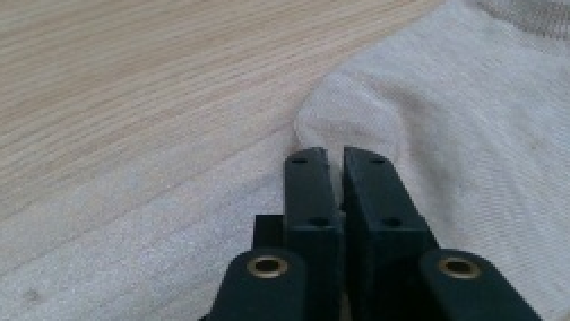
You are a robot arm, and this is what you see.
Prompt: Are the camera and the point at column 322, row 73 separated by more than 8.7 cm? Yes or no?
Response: yes

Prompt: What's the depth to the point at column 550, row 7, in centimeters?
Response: That's 14.6 cm.

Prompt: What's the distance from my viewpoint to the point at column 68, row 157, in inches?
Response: It's roughly 4.5 in from the lens.

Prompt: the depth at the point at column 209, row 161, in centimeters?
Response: 11.9 cm from the camera.

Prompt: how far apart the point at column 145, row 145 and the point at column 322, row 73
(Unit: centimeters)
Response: About 5.2 cm.

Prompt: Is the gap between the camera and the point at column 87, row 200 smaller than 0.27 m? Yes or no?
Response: yes

